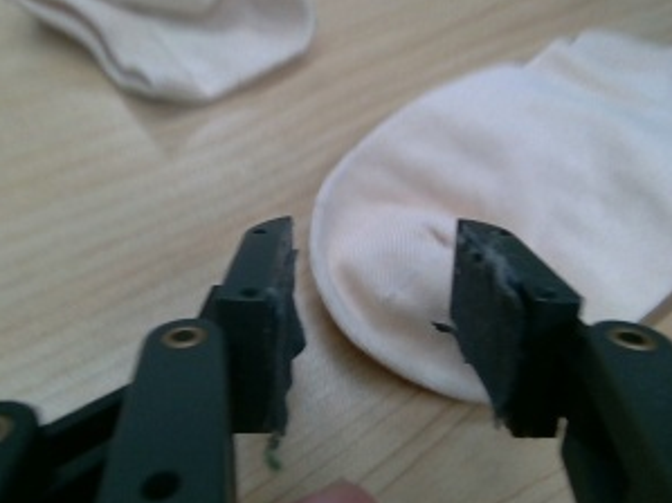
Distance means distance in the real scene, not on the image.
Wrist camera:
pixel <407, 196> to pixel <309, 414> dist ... 0.061 metres
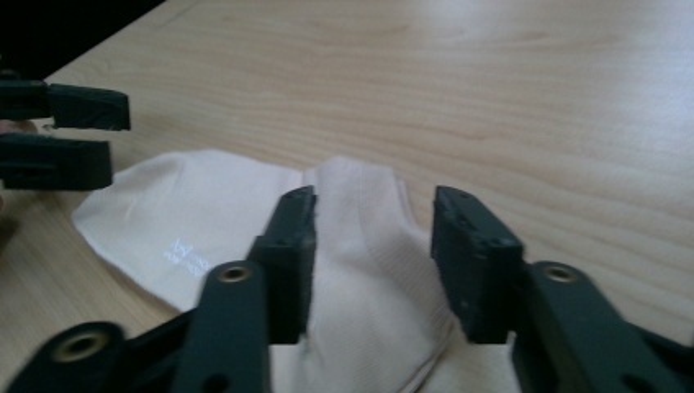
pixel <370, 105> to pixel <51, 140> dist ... 0.157 metres
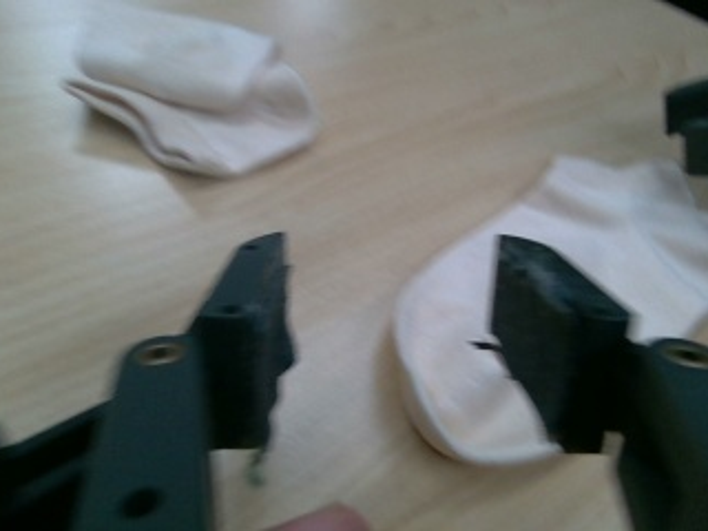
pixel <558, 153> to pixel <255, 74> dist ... 0.155 metres
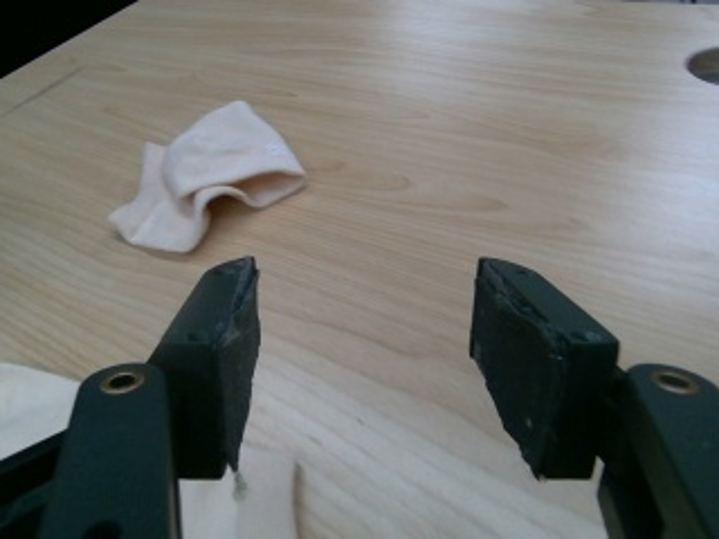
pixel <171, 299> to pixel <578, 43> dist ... 0.312 metres
